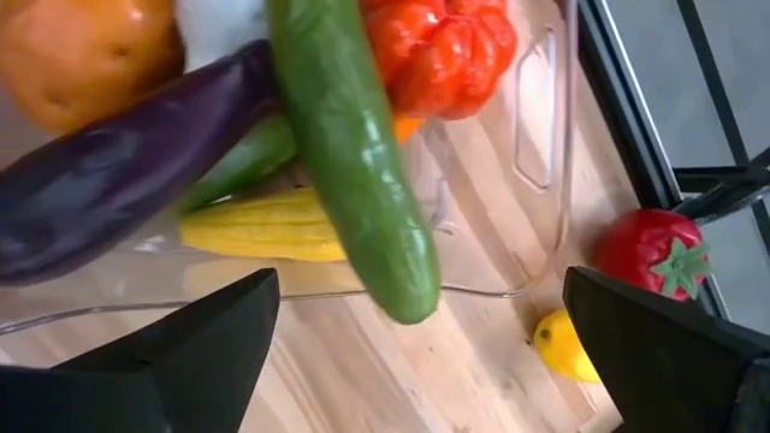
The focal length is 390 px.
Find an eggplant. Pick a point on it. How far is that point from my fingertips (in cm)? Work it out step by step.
Where the fingertips would meet: at (429, 285), depth ≈ 10.9 cm
Eggplant: at (108, 181), depth ≈ 14.5 cm
Forward = object depth − fingertip depth = 14.5 − 10.9 = 3.6 cm
Right of the fingertips ≈ -11.7 cm
Down from the fingertips ≈ -3.3 cm
Straight-line distance = √(forward² + right² + down²) = √(3.6² + (-11.7)² + (-3.3)²) = 12.7 cm
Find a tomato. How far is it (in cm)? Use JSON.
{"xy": [656, 251], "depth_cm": 26.2}
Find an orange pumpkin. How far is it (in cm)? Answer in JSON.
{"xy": [90, 51], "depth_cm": 15.9}
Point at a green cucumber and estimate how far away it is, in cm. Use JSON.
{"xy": [355, 156], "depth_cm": 14.8}
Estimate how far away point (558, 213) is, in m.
0.301
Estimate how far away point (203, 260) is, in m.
0.233
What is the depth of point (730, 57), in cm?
148.9
